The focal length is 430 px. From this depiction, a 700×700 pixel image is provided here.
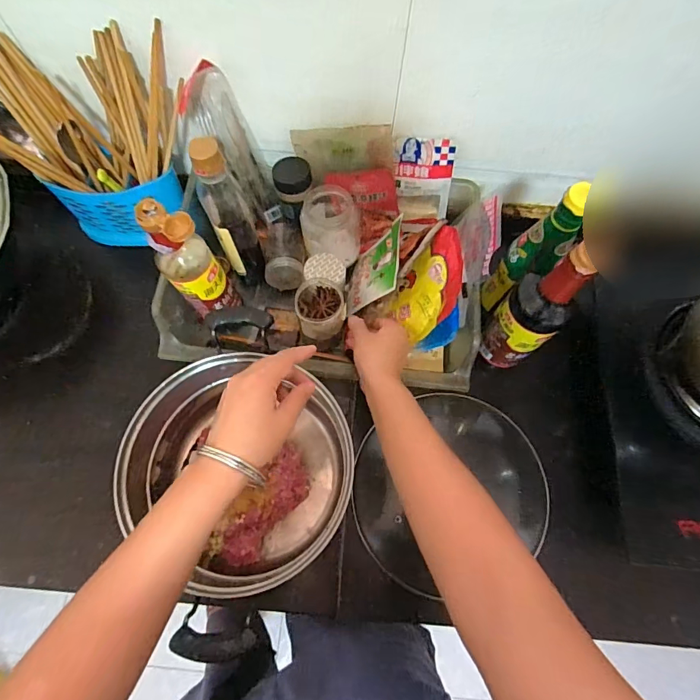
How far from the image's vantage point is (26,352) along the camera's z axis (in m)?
0.671

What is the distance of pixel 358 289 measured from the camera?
0.616m

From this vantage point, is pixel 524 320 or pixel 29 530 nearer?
pixel 524 320

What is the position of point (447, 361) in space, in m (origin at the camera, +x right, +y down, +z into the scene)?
(0.144, 0.017, 0.640)

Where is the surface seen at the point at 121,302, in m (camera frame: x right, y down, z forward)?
(-0.401, -0.083, 0.760)

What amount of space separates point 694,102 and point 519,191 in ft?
0.720

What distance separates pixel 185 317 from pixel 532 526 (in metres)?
0.561

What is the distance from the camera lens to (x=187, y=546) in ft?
1.034

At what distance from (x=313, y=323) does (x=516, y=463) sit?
354mm

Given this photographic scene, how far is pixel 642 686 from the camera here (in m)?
1.282

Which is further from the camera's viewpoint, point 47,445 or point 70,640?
point 47,445

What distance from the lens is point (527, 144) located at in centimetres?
60.5

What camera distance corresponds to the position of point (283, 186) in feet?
1.999

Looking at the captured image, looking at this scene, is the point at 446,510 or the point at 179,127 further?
the point at 179,127

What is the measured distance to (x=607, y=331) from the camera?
56.0cm

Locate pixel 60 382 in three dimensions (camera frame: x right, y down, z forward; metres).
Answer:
(-0.436, 0.049, 0.653)

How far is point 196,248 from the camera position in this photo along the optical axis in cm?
51.3

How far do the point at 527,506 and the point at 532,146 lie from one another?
502 mm

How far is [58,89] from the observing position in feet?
1.797

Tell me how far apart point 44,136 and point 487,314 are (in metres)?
0.635

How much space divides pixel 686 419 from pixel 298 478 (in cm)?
49.0

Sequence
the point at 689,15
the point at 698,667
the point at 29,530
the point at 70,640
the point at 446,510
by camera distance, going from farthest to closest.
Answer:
the point at 698,667 > the point at 29,530 > the point at 689,15 > the point at 446,510 > the point at 70,640

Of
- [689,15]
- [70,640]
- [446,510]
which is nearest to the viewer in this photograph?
[70,640]
